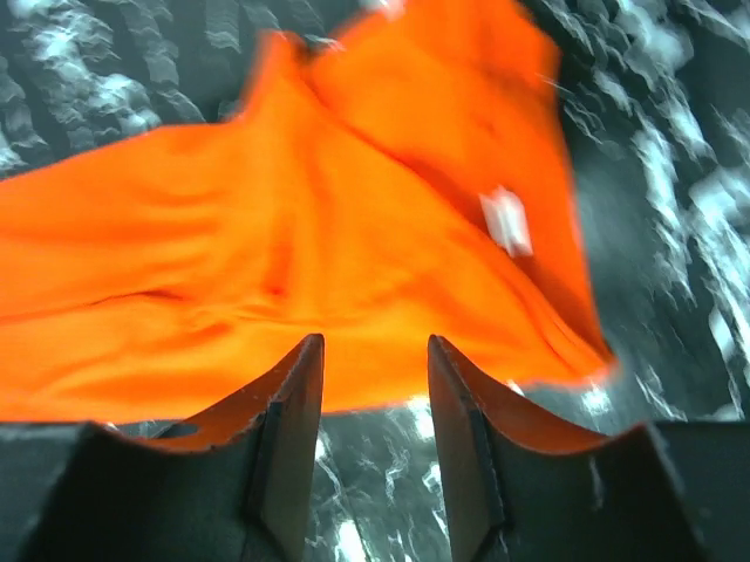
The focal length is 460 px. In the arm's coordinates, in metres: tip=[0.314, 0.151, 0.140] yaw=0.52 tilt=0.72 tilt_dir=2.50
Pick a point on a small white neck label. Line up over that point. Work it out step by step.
Small white neck label: at (504, 210)
Where the gripper would land: (443, 278)
Error right in the picture ≈ 0.031 m
Error up in the picture ≈ 0.038 m
Picture right, in the arm's axes = (cos(yaw), sin(yaw)) = (cos(0.52), sin(0.52)) = (0.868, 0.497)
Picture up, in the arm's axes = (-sin(yaw), cos(yaw)) = (-0.497, 0.868)
Move = error right × picture right + error up × picture up = 0.031 × (0.868, 0.497) + 0.038 × (-0.497, 0.868) = (0.008, 0.048) m
Target = tip + move = (0.314, 0.151) + (0.008, 0.048) = (0.322, 0.199) m
Distance to move = √(0.008² + 0.048²) = 0.049 m
Lined up to begin with (within 0.02 m)? 0.049 ≥ 0.02, so no
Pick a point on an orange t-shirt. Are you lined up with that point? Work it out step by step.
Orange t-shirt: at (172, 256)
Where the gripper would land: (443, 278)
Error right in the picture ≈ -0.185 m
Error up in the picture ≈ 0.005 m
Picture right, in the arm's axes = (cos(yaw), sin(yaw)) = (cos(0.52), sin(0.52)) = (0.868, 0.497)
Picture up, in the arm's axes = (-sin(yaw), cos(yaw)) = (-0.497, 0.868)
Move = error right × picture right + error up × picture up = -0.185 × (0.868, 0.497) + 0.005 × (-0.497, 0.868) = (-0.163, -0.088) m
Target = tip + move = (0.314, 0.151) + (-0.163, -0.088) = (0.151, 0.063) m
Distance to move = √((-0.163)² + (-0.088)²) = 0.185 m
Lined up (within 0.02 m)? 0.185 ≥ 0.02, so no
